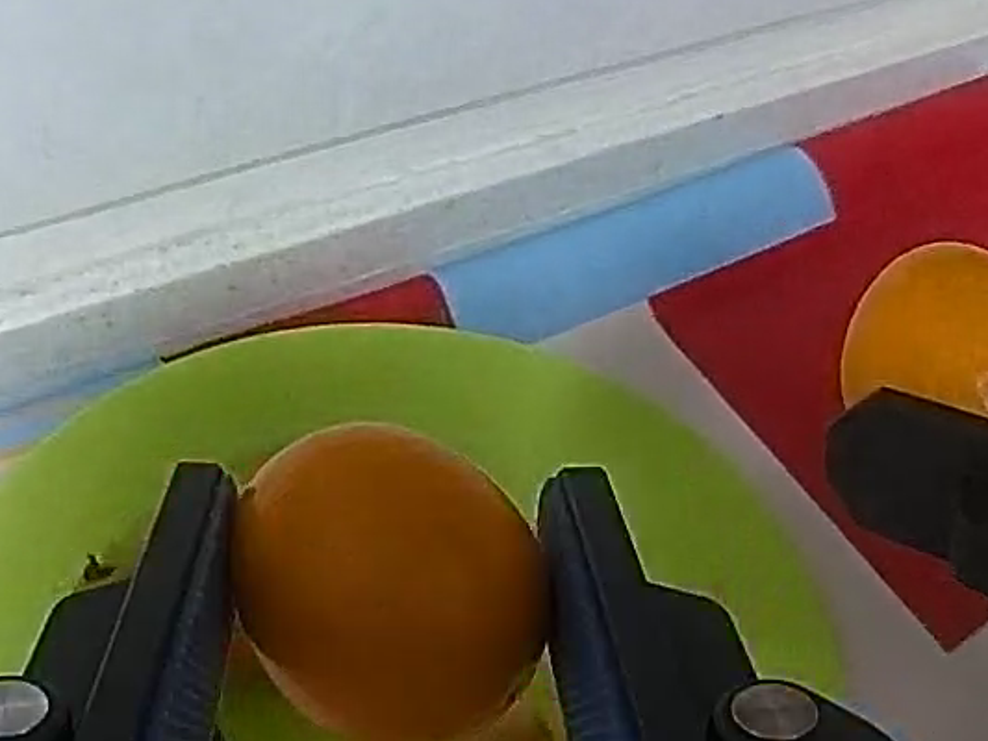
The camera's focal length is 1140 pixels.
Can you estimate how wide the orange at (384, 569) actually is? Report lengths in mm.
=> about 34 millimetres
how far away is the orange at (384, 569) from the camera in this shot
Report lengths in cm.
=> about 10.1 centimetres
